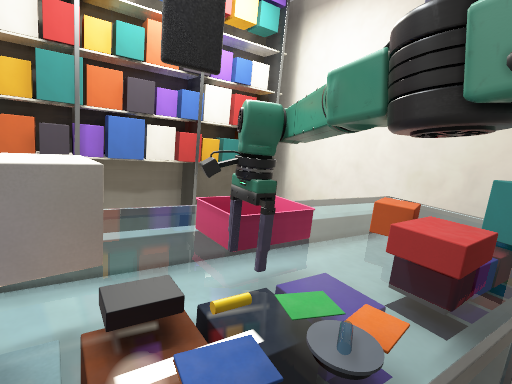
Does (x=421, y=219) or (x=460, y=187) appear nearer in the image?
(x=421, y=219)

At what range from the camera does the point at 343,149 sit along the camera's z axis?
328.4cm

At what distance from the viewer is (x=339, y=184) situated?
3.338 metres

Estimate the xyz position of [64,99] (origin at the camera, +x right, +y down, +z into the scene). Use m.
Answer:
(-1.569, -0.758, 2.407)

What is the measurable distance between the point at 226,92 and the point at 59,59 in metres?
1.532

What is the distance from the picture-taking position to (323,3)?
3488 millimetres

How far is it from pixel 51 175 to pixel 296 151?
11.486 ft

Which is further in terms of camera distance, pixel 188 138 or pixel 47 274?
pixel 188 138

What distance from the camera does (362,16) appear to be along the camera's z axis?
3.057m

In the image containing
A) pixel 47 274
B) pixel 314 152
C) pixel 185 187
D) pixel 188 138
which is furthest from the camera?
pixel 314 152

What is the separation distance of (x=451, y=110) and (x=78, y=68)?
2.895 meters

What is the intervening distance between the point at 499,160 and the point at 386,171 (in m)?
0.882

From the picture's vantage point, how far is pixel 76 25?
234.9 cm

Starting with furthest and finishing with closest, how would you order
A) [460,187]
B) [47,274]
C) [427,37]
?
[460,187], [47,274], [427,37]

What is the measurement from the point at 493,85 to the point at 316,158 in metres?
3.524

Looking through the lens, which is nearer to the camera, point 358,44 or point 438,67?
point 438,67

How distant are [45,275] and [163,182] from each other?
2.839m

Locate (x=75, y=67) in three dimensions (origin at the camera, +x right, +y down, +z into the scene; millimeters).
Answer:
(-1475, -1017, 2400)

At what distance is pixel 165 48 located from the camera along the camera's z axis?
1.826 meters

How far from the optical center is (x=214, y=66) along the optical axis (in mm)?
2023

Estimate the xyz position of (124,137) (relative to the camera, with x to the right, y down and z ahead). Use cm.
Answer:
(-121.6, -50.4, 271.7)

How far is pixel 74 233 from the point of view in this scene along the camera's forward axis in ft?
2.075

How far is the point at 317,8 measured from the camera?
356.8 centimetres
